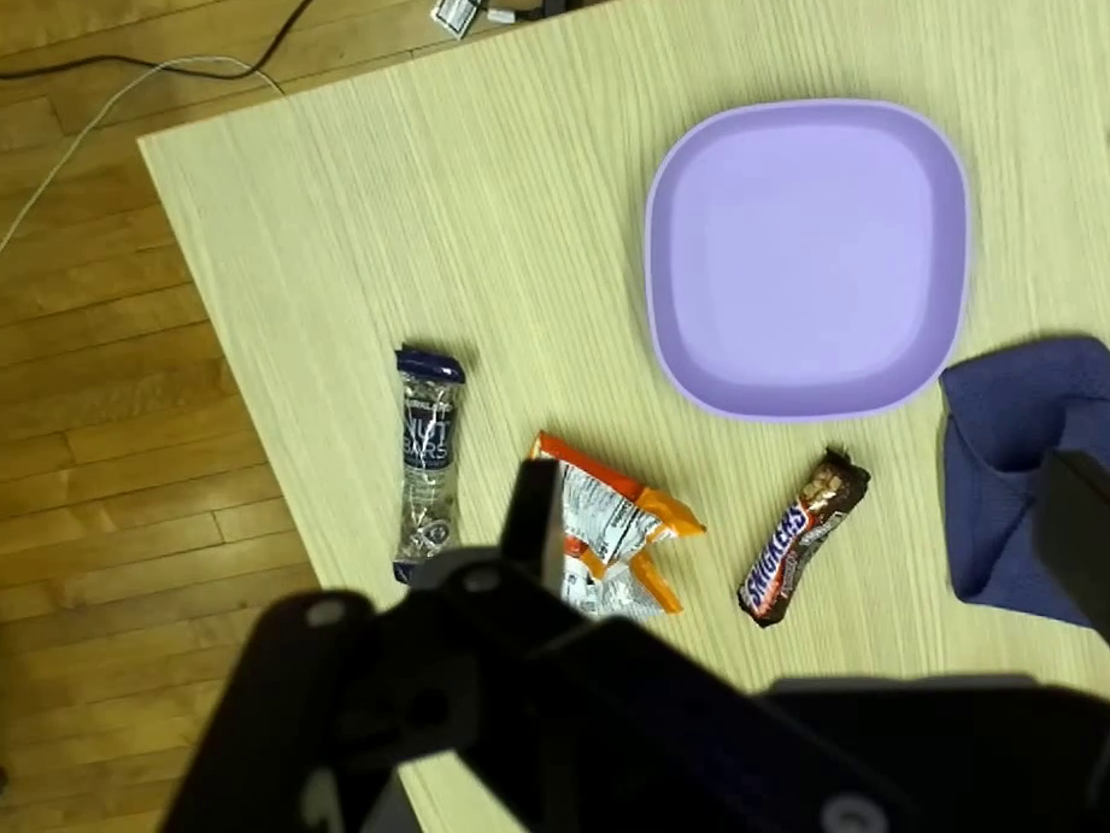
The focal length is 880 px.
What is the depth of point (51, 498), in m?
1.403
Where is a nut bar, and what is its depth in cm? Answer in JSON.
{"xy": [427, 459], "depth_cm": 55.6}
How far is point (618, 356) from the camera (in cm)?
55.4
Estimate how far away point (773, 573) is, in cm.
55.6
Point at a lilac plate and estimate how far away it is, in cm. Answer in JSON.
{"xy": [809, 254], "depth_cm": 53.1}
